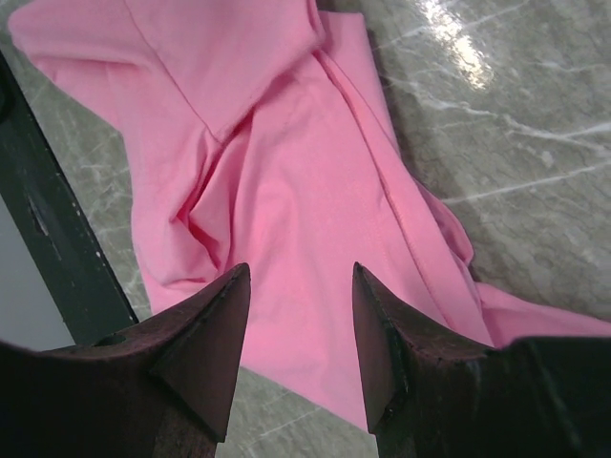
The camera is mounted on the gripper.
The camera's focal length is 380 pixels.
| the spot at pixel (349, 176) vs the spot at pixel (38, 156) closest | spot at pixel (349, 176) |
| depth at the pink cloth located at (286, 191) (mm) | 261 |
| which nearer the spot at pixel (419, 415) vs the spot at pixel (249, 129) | spot at pixel (419, 415) |
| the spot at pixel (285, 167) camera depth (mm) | 256 |
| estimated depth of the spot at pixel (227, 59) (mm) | 246 |
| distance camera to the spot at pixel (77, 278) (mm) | 429 |
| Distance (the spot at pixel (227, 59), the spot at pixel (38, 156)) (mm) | 321 |
